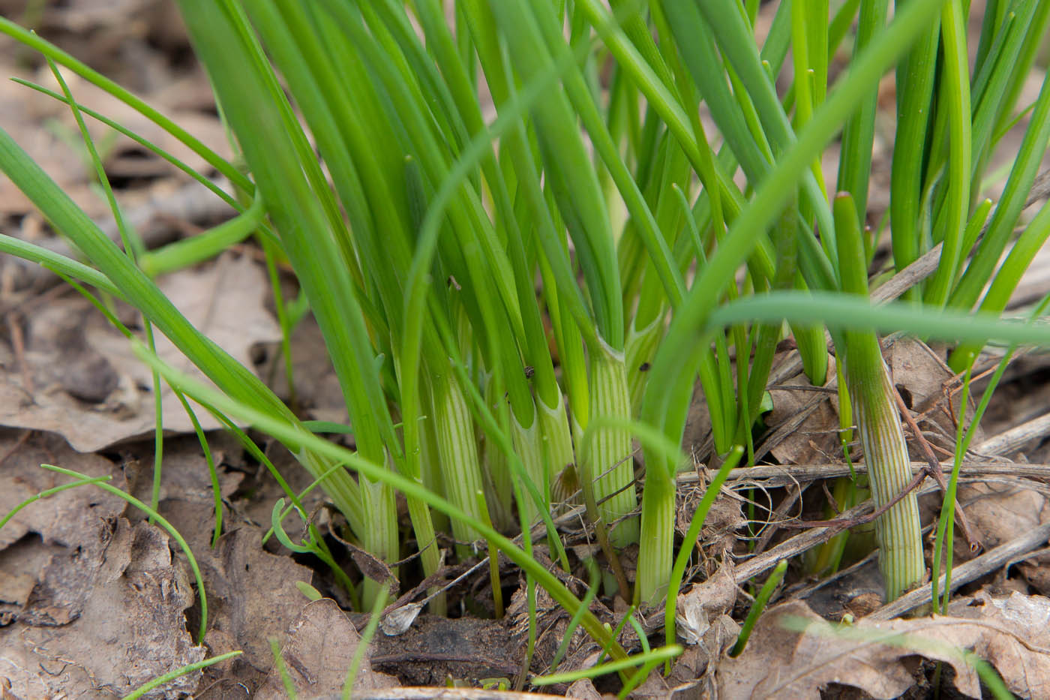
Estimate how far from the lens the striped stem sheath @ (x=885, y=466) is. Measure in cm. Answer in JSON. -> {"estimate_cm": 14.9}
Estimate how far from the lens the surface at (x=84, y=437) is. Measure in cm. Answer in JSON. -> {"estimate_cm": 21.1}
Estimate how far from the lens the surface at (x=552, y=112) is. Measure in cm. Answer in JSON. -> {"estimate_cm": 12.2}
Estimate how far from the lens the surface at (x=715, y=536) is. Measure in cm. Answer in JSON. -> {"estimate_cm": 16.3}
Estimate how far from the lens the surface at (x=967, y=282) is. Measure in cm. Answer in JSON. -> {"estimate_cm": 16.4}
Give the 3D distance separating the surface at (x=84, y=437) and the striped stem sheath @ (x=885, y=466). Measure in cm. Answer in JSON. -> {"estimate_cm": 17.7}
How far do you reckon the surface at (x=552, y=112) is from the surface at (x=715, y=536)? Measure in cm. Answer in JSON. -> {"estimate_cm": 8.5}
